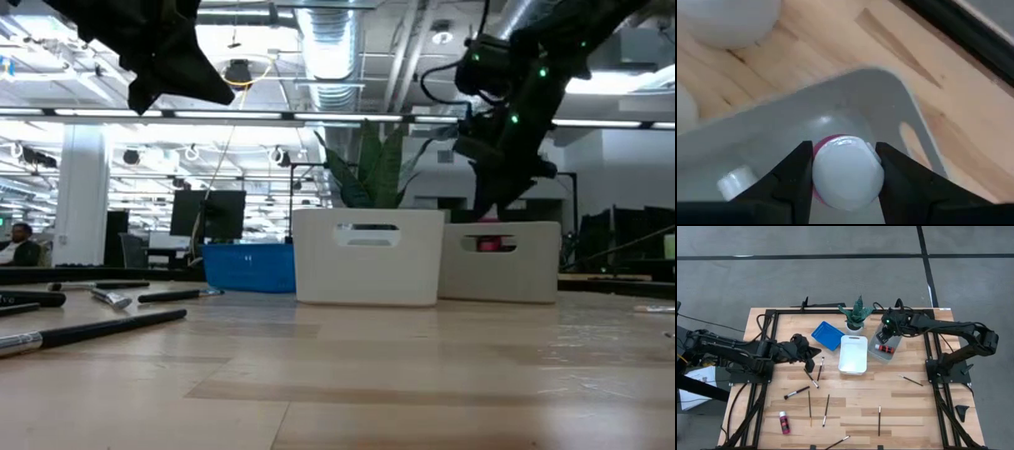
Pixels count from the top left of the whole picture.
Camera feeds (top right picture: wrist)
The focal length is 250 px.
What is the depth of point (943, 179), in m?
0.072
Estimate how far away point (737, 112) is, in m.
0.136
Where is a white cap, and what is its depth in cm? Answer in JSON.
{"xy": [845, 174], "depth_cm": 8.6}
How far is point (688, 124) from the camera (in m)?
0.193
